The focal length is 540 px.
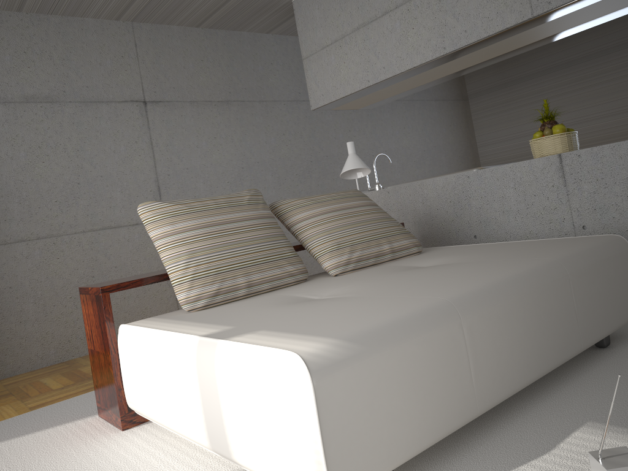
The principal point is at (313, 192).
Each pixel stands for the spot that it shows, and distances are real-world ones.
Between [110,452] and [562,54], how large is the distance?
752 cm

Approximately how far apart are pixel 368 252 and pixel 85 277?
2.96m

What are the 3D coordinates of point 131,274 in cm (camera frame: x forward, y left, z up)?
(518, 174, -79)

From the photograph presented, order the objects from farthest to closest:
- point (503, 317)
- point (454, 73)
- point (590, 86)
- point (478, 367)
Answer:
1. point (590, 86)
2. point (454, 73)
3. point (503, 317)
4. point (478, 367)

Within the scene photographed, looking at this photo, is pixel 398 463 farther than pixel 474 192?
No

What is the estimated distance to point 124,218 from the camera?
5.21 m

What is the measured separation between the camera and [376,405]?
5.25 feet

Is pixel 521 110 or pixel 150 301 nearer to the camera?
pixel 150 301

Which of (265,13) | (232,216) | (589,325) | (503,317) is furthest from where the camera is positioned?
(265,13)

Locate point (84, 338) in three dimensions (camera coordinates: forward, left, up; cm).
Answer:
(485, 205, -131)

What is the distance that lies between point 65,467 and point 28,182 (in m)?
3.08

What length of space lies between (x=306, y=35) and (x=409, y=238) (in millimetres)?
2917

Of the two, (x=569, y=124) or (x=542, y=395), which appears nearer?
(x=542, y=395)

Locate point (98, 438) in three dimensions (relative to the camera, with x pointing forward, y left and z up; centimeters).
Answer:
(263, 105, -119)

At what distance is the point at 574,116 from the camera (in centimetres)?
761

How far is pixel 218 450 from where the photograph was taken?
6.33ft

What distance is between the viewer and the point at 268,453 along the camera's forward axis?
1.64 m

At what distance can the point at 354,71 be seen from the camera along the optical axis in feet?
16.8

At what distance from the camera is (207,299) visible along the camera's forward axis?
267 cm

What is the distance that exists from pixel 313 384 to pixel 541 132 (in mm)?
3244

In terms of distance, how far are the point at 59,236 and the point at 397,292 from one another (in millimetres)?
3704

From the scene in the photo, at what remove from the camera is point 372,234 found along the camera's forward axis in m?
3.35

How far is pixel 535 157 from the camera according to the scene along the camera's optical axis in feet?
13.4
